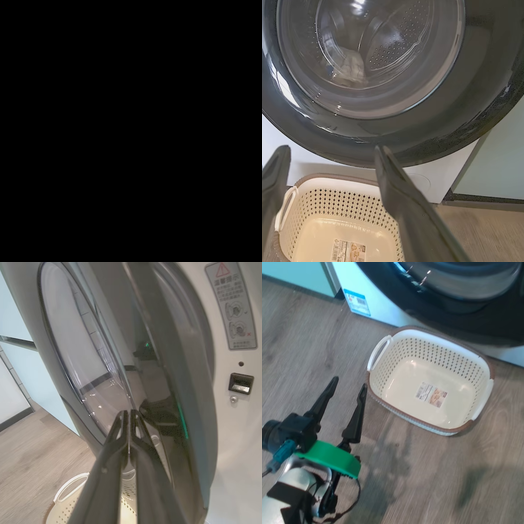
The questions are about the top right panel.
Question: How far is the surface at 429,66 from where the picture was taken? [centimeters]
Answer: 43.0 centimeters

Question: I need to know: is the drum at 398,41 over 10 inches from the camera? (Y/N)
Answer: Y

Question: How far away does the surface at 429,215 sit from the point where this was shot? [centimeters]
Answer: 7.1 centimeters

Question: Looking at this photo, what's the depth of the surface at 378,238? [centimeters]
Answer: 59.8 centimeters

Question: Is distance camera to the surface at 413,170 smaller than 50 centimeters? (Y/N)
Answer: N

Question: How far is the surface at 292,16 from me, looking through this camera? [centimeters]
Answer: 36.0 centimeters

